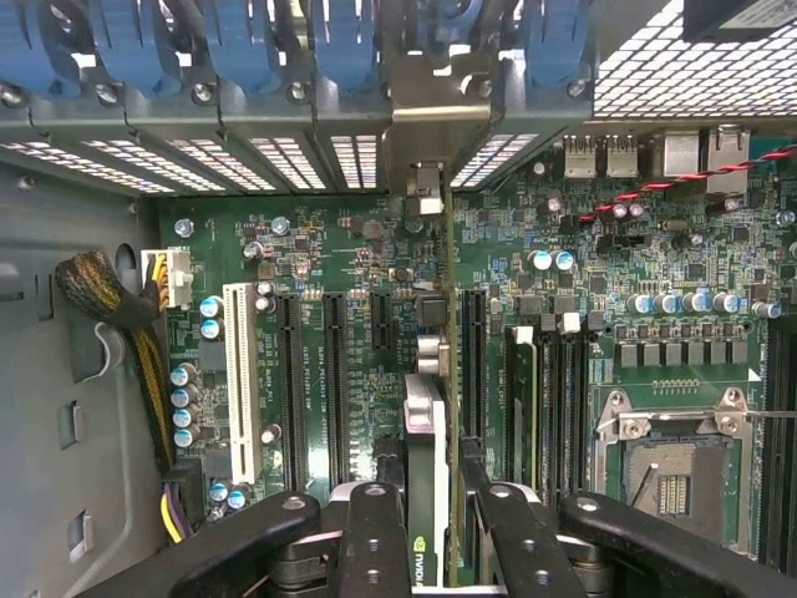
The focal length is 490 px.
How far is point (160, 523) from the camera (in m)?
0.216
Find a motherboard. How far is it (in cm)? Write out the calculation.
Position in the image: (610, 339)
Endpoints: (168, 324), (768, 361)
Apparent size = √((768 - 168)² + (361 - 324)²) = 601 px
Actual size ≈ 27.6 cm
Depth = focal length × actual size / apparent size = 490 × 27.6 / 601 = 22.5 cm
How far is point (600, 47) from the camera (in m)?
0.118
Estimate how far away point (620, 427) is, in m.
0.225
